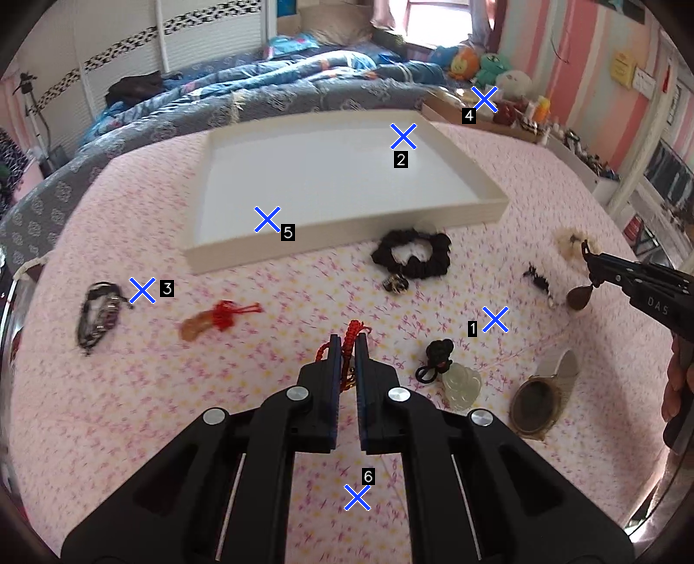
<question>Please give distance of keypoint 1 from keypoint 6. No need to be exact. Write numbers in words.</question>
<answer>One hundred seventy-five millimetres.</answer>
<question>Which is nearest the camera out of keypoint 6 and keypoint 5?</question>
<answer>Keypoint 6.</answer>
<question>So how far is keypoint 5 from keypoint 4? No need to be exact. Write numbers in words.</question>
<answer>Seven hundred sixty millimetres.</answer>
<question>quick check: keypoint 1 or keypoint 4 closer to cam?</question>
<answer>Keypoint 1.</answer>
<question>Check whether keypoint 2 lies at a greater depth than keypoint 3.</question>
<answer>Yes.</answer>
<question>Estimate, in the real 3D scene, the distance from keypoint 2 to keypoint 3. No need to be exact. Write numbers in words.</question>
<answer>Four hundred nine millimetres.</answer>
